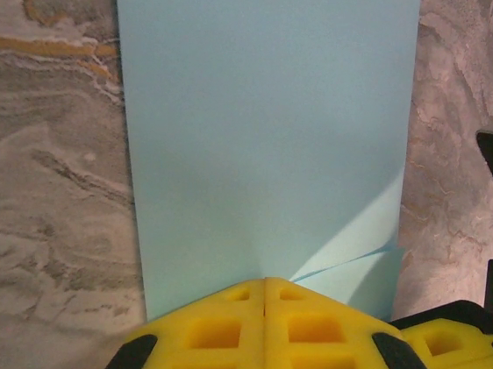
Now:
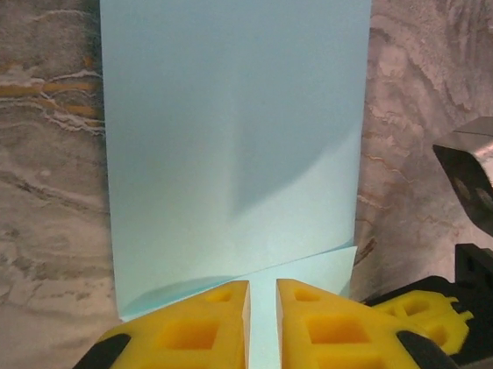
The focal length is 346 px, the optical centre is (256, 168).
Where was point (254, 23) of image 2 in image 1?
[323, 3]
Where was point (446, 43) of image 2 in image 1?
[486, 51]
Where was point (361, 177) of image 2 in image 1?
[405, 185]
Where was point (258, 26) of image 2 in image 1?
[326, 8]
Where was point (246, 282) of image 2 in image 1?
moved
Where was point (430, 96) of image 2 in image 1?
[469, 105]
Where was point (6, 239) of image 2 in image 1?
[38, 238]
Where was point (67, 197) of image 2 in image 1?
[113, 189]
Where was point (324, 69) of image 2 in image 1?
[382, 64]
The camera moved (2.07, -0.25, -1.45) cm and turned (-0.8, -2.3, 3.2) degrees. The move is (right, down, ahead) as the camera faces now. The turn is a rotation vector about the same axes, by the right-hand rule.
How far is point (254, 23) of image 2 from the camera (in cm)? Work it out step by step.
In image 1: (323, 3)
Lens distortion: small
Without the rotation = (323, 3) rotated by (0.8, 2.3, -3.2) degrees = (328, -8)
Shift in x = 328 - 254 = 74 px
Pixels from centre = 328 - 256 = 72 px
Depth = (focal length * move right - pixels from centre * move ahead) / shift = (346 * 2.07 - 72 * (-1.45)) / 74 = (716.22 - (-104.4)) / 74 = 820.62 / 74 = 11.1 cm
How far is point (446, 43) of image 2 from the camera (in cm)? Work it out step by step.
In image 1: (486, 51)
Lens distortion: small
Without the rotation = (486, 51) rotated by (0.8, 2.3, -3.2) degrees = (501, 29)
Shift in x = 501 - 446 = 55 px
Pixels from centre = 501 - 256 = 245 px
Depth = (focal length * move right - pixels from centre * move ahead) / shift = (346 * 2.07 - 245 * (-1.45)) / 55 = (716.22 - (-355.25)) / 55 = 1071.47 / 55 = 19.5 cm
